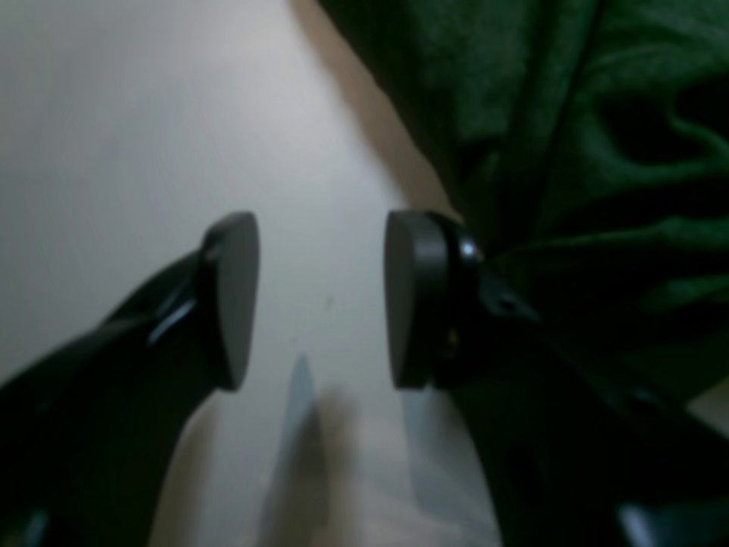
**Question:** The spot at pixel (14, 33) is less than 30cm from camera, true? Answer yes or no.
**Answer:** Yes

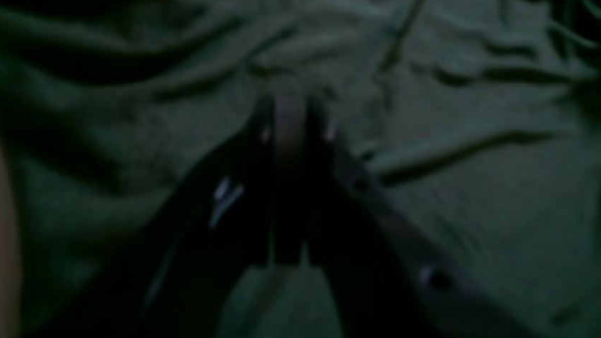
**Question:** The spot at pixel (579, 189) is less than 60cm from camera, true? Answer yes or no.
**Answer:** Yes

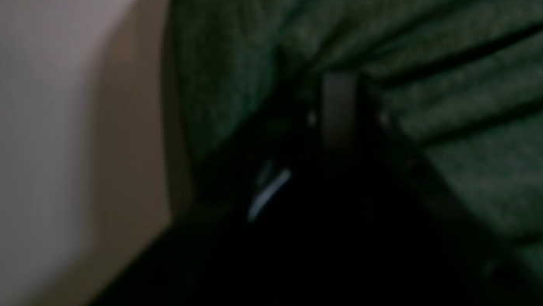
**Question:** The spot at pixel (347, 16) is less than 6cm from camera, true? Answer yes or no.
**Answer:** No

